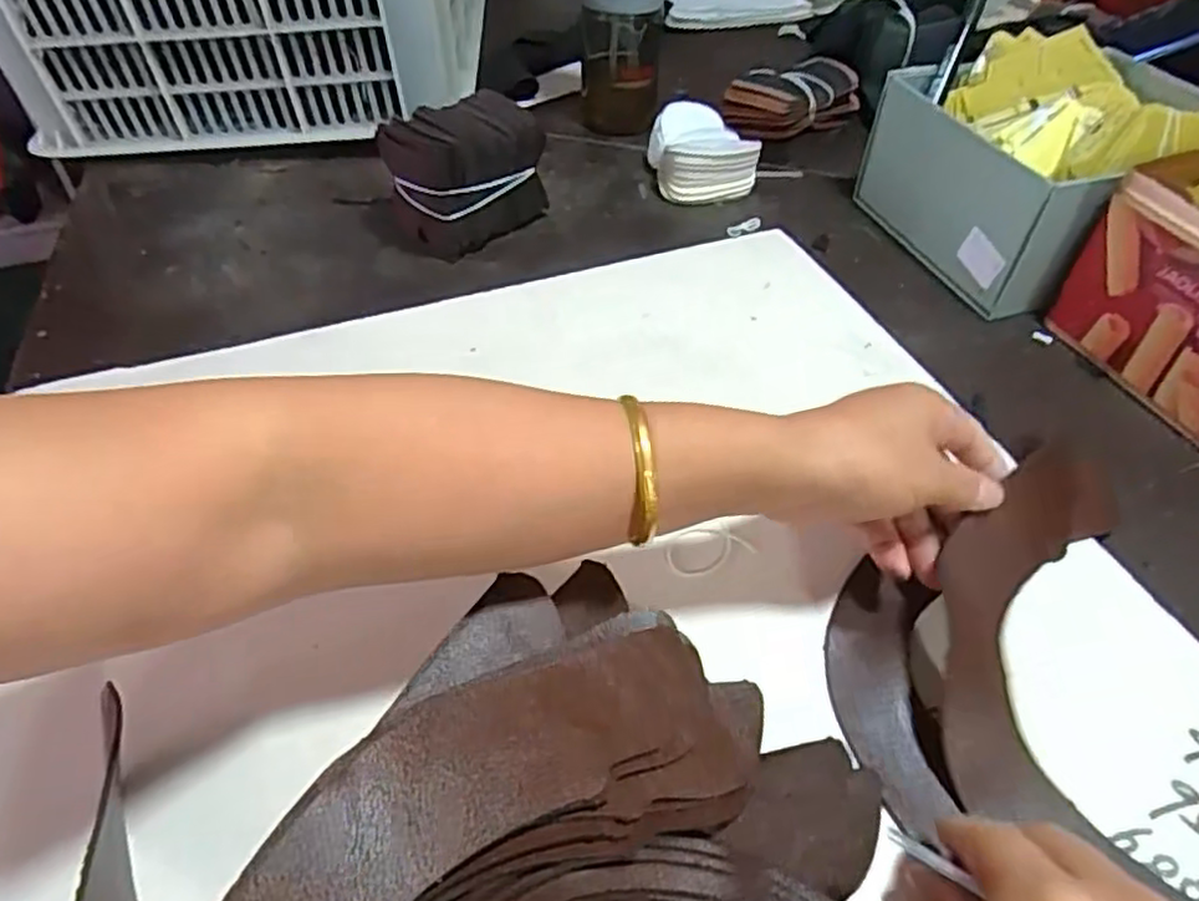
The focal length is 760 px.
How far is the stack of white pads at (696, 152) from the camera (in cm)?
69.2
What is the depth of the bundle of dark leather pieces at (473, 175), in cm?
61.4
